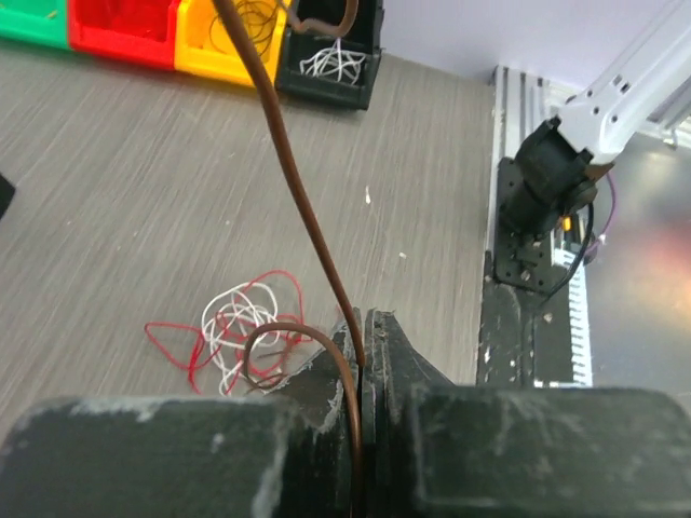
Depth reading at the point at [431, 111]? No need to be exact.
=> The camera is 26 in from the point at [431, 111].
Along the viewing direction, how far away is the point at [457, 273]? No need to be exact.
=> It's roughly 21 in from the lens.
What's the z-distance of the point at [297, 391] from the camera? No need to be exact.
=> It's 3 in away.
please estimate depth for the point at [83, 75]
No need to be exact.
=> Around 23 in.
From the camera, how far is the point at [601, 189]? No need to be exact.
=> Approximately 25 in.
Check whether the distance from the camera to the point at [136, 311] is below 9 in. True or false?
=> false
